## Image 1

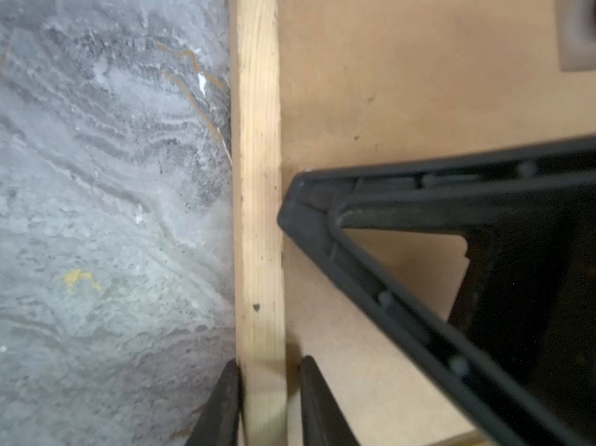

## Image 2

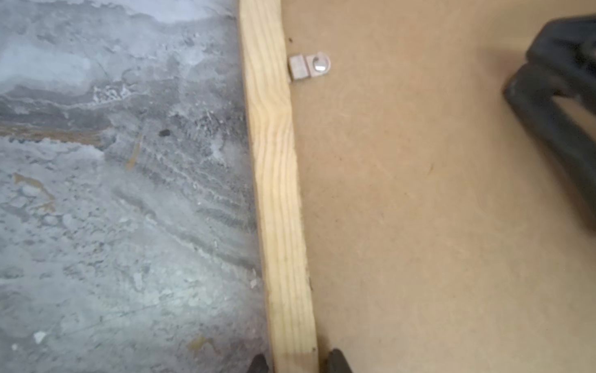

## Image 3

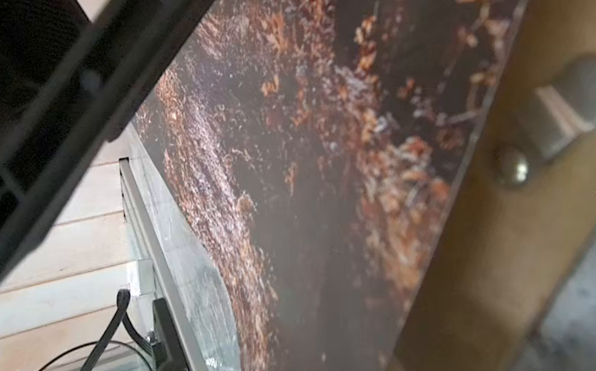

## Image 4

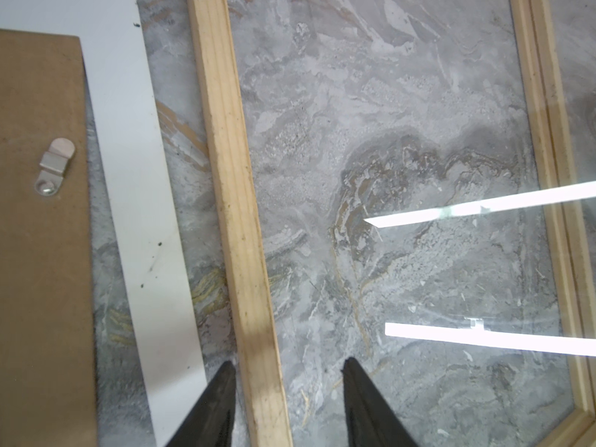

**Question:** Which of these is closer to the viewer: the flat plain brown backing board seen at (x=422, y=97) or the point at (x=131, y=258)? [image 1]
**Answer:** point at (x=131, y=258)

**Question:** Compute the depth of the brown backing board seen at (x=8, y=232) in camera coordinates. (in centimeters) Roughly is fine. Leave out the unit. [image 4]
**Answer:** 9

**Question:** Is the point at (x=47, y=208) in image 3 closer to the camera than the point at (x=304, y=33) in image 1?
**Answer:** yes

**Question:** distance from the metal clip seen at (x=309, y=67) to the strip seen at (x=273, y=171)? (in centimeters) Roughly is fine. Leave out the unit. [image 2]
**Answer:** 4

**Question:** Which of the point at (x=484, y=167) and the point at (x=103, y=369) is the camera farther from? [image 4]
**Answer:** point at (x=484, y=167)

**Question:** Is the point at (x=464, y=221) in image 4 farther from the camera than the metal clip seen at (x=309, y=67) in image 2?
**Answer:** yes

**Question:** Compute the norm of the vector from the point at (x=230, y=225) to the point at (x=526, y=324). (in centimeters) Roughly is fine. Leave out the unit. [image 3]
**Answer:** 12

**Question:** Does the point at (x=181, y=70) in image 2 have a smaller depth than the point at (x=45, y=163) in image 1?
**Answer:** no

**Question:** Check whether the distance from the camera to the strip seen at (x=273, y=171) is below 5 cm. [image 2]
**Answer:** no

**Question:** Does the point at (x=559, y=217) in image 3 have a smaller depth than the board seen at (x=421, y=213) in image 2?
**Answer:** yes

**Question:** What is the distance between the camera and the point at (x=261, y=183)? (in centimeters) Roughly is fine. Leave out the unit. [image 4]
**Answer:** 14

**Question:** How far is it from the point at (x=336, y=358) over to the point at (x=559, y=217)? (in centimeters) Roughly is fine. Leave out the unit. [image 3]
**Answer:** 6

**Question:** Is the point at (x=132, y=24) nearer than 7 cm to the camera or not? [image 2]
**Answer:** no

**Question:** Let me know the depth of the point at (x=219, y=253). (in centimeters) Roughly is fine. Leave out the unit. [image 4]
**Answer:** 13

